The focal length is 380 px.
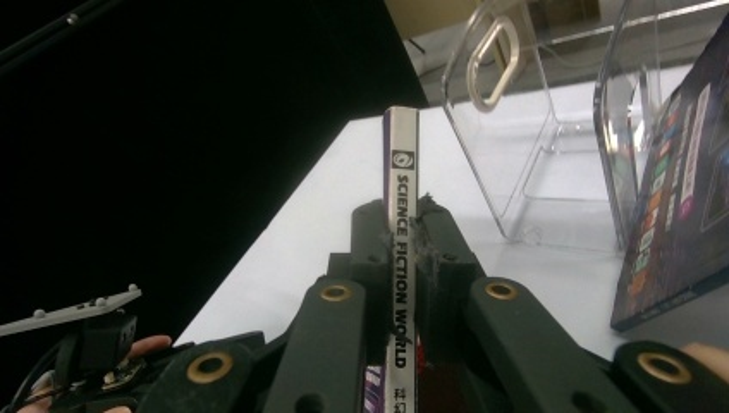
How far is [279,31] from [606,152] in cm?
142.8

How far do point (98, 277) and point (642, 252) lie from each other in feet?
4.142

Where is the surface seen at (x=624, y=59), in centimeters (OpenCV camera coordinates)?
(14.4, -8.2, 20.5)

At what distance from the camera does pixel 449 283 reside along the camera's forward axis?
72 mm

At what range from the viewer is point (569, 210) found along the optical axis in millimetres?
280

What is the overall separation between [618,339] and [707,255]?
0.272 feet

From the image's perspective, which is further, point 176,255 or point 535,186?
point 176,255

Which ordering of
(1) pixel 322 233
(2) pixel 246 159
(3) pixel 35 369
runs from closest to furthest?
1. (3) pixel 35 369
2. (1) pixel 322 233
3. (2) pixel 246 159

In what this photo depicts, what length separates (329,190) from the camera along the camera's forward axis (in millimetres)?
498

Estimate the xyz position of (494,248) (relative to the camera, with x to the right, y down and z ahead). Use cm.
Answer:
(10.3, 3.3, 29.7)

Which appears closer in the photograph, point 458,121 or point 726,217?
point 726,217

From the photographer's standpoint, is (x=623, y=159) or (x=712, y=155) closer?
(x=712, y=155)

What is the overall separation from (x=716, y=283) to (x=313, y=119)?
1.501 metres

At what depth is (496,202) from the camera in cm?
27.4

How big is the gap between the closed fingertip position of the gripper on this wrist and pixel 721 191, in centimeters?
15.0

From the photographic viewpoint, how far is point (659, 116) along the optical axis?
278 mm

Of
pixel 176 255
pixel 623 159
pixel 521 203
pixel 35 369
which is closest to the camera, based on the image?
pixel 623 159

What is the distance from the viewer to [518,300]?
65 mm

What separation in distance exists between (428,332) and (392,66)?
4.952ft

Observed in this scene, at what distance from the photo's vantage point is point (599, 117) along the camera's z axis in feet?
0.591

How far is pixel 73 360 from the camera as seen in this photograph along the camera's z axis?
23.5 centimetres

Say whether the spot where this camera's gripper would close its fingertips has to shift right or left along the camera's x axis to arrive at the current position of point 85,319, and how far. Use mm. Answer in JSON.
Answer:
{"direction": "left", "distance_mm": 196}

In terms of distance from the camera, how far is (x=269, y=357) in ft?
0.200

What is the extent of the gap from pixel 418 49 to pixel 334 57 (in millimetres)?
1139

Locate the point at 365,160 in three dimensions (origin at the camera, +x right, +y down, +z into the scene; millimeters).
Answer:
(2, -62, 503)

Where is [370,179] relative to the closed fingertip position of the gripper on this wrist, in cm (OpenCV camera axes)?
(-0.1, -4.1, 35.3)

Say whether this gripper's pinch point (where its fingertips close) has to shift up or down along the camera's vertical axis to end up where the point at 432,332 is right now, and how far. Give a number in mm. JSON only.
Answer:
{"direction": "down", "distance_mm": 19}
